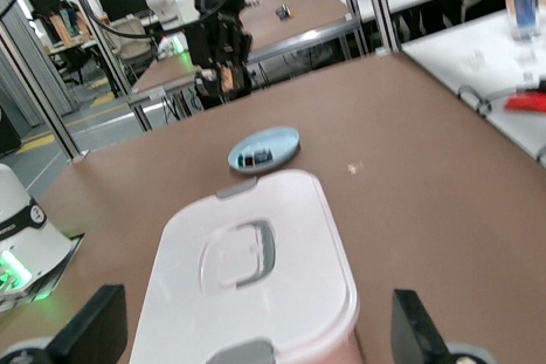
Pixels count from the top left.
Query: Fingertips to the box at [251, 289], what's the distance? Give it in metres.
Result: 0.32 m.
